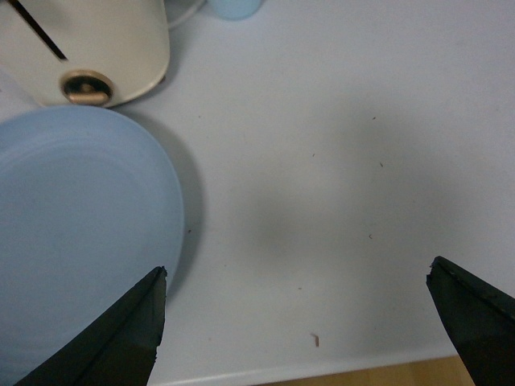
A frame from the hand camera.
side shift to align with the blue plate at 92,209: 14.6 centimeters to the left
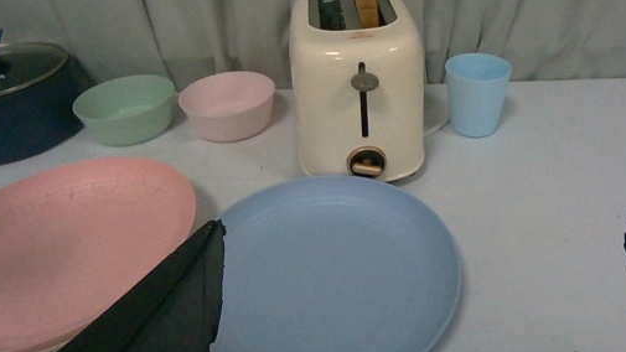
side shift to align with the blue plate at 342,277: 2.8 centimeters to the left
